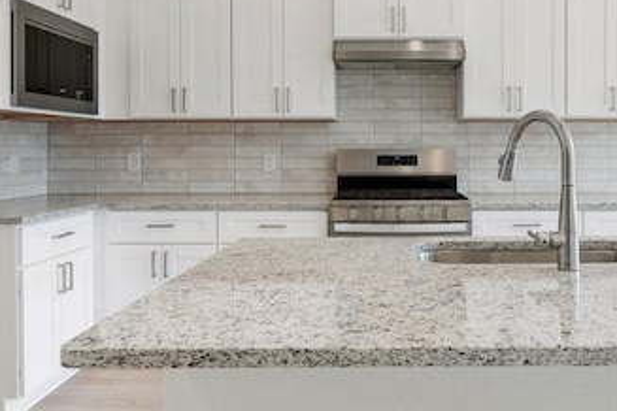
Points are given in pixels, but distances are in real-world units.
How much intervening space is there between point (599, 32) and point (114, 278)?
115 inches

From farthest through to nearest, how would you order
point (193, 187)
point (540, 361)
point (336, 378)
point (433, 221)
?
1. point (193, 187)
2. point (433, 221)
3. point (336, 378)
4. point (540, 361)

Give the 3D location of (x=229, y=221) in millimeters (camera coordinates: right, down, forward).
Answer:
(-393, 74, 3497)

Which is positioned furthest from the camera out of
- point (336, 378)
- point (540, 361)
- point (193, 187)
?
point (193, 187)

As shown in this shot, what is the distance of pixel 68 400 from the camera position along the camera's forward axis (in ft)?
10.6

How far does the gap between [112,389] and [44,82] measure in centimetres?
147

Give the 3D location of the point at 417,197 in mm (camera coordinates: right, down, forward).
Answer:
(609, -49, 3563)

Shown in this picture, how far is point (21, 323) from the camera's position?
9.82 ft

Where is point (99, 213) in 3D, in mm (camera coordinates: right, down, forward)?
(-1064, 31, 3617)

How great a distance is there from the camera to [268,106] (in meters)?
3.68

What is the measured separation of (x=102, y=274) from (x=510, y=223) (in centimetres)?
213

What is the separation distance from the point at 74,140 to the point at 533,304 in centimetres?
359

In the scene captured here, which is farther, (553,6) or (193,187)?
(193,187)

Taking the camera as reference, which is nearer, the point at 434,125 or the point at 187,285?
the point at 187,285

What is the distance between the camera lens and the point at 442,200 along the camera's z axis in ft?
10.9

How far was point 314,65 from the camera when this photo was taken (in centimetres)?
362

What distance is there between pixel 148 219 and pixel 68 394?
89cm

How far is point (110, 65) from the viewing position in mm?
3795

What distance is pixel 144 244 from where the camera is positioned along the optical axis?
359cm

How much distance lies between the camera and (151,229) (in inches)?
141

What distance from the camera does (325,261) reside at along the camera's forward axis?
1605 millimetres

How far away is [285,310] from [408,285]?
286 millimetres

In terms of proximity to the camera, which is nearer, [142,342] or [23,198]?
[142,342]
